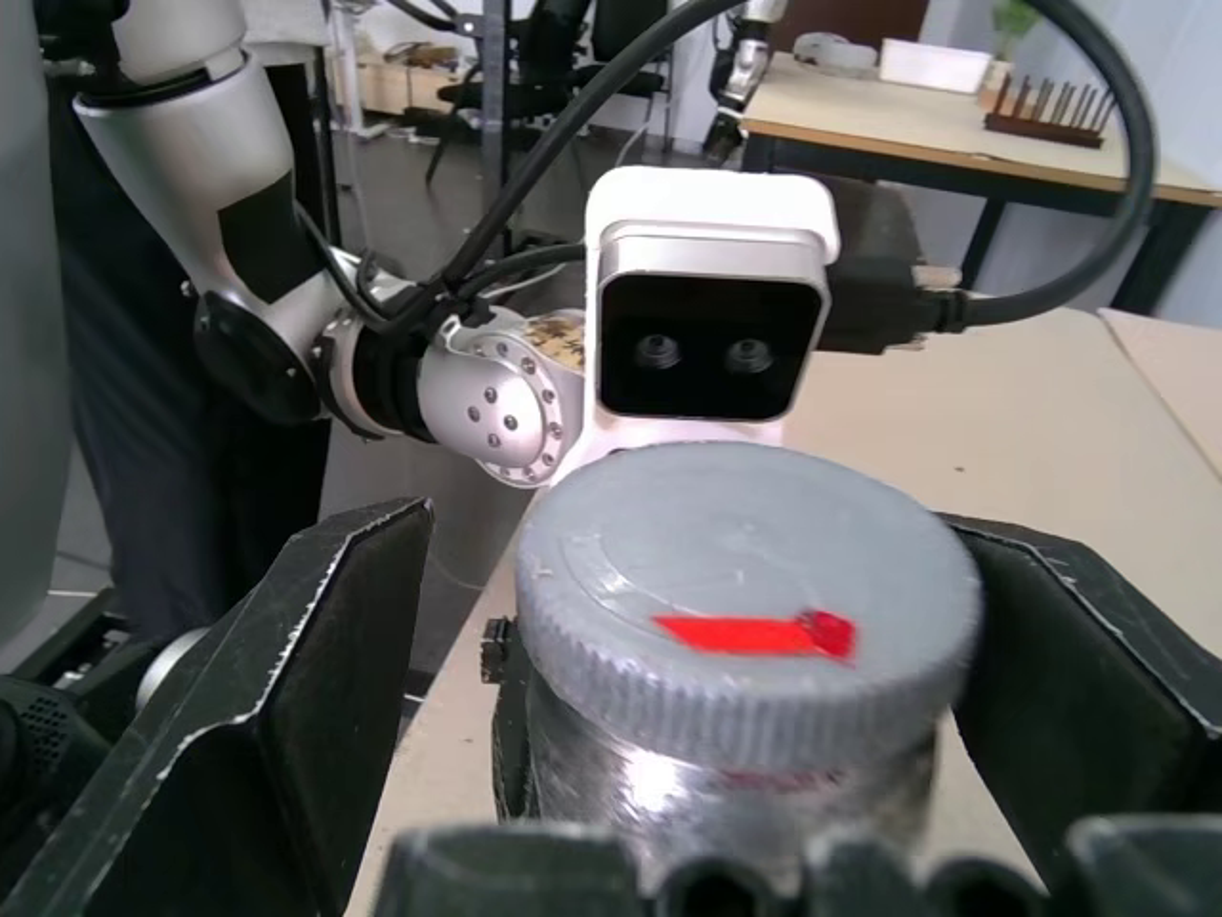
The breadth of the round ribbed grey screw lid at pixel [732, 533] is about 47 millimeters.
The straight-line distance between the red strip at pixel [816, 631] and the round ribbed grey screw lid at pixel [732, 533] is 15 millimeters.
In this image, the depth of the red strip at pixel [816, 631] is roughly 72 millimeters.
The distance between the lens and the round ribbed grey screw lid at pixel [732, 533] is 83 millimeters.
